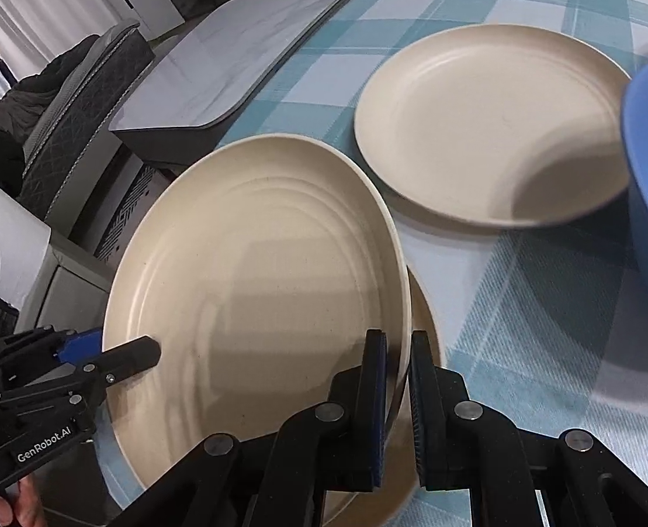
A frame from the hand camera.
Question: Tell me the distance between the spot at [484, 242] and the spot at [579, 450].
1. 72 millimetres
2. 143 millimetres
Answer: 2.

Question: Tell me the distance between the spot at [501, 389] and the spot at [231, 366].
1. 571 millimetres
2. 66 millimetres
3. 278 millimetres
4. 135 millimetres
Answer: 4.

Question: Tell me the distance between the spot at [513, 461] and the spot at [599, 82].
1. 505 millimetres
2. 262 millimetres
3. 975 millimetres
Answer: 2.

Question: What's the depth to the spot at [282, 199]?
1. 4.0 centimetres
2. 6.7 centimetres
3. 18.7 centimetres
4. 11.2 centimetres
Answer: 3.

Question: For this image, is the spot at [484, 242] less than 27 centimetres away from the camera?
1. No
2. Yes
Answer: 2.

